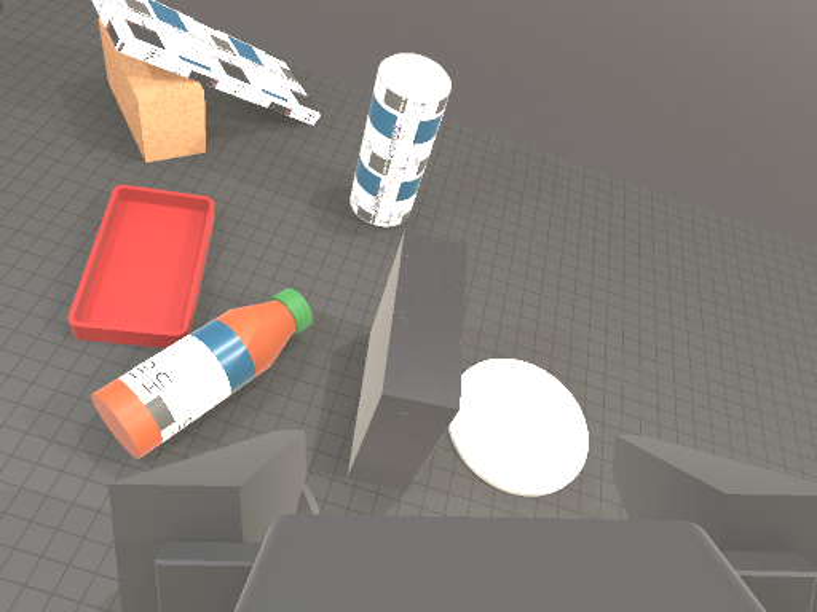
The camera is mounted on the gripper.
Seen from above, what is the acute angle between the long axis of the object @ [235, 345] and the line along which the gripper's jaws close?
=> approx. 49 degrees
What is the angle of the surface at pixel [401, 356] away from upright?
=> approx. 90 degrees
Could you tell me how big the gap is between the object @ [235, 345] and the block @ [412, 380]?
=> approx. 4.3 cm
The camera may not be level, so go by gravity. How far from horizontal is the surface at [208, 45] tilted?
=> approx. 30 degrees
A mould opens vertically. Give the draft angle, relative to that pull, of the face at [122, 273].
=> approx. 90 degrees
